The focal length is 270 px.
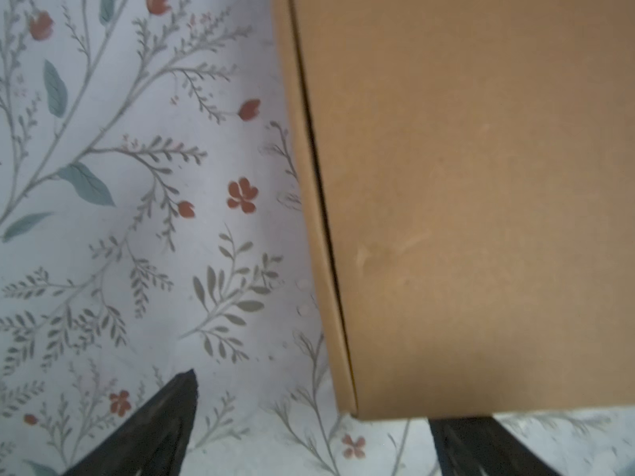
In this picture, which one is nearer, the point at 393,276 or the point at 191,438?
the point at 393,276

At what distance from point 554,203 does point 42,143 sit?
227 millimetres

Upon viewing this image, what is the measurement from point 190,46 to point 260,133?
0.054 m

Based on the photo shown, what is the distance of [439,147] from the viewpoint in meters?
0.069

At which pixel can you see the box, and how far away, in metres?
[508, 207], 0.068 metres

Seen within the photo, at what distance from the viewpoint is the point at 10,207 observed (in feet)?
0.490

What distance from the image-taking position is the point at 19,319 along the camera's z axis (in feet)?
0.498

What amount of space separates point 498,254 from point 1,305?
0.248 m

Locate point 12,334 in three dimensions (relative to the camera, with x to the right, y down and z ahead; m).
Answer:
(-0.178, 0.053, 0.153)

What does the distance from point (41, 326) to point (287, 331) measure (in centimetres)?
14.4

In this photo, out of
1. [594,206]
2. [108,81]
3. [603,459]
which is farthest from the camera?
[108,81]

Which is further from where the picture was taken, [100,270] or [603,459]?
[100,270]

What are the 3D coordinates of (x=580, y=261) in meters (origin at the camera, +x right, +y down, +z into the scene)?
(0.065, 0.005, 0.066)

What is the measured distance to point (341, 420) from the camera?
123mm

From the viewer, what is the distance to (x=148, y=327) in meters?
0.137

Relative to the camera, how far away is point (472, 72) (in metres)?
0.068

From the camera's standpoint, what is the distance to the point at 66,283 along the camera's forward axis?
145 millimetres

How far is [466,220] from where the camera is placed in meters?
0.069
